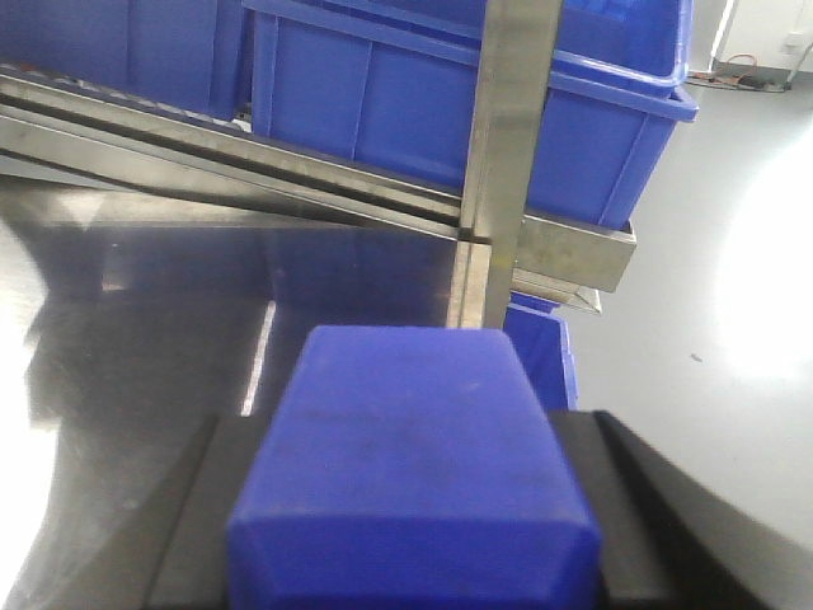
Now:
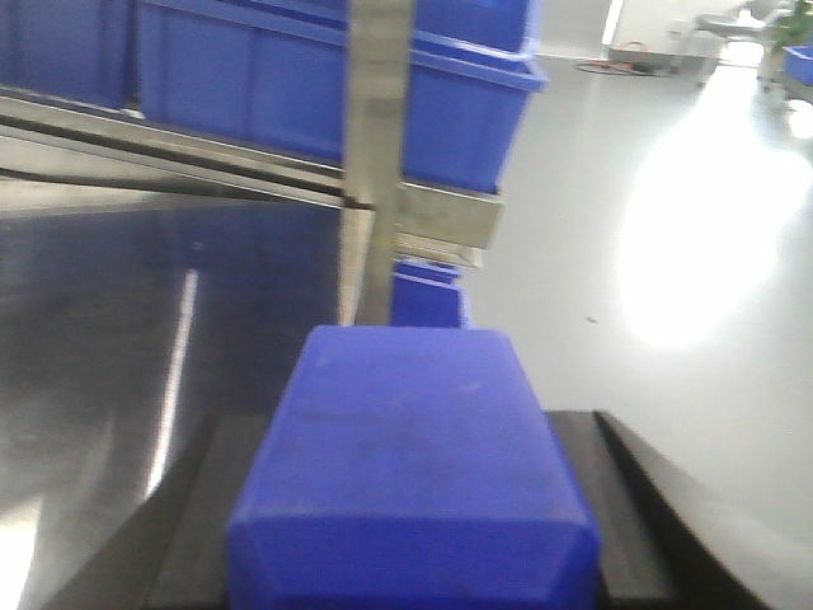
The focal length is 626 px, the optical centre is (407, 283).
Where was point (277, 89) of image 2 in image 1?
[395, 108]
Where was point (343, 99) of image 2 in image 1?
[465, 121]
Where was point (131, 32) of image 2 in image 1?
[247, 42]
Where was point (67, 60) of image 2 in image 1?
[182, 69]
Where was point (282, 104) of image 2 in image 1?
[399, 124]
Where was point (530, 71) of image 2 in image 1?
[677, 98]
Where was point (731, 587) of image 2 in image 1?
on the gripper
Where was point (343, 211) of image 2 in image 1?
[457, 244]
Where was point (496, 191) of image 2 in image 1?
[628, 229]
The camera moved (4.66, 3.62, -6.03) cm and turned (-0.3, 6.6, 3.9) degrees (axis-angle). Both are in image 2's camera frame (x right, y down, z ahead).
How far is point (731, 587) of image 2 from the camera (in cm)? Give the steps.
Match in image 1: it moves with the camera, so can't triangulate
Depth: about 6.7 cm
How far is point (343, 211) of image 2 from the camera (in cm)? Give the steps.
Match in image 1: (457, 244)
Lens distortion: small
With the camera's turn undone = (457, 244) rotated by (0.3, -6.6, -3.9) degrees = (382, 240)
Shift in x = 382 - 343 = 39 px
Pixels from centre = 382 - 407 = -25 px
Depth = (focal length * move right - pixels from centre * move ahead) / shift = (626 * 4.66 - (-25) * (-6.03)) / 39 = (2917.16 - 150.75) / 39 = 2766.41 / 39 = 70.9 cm
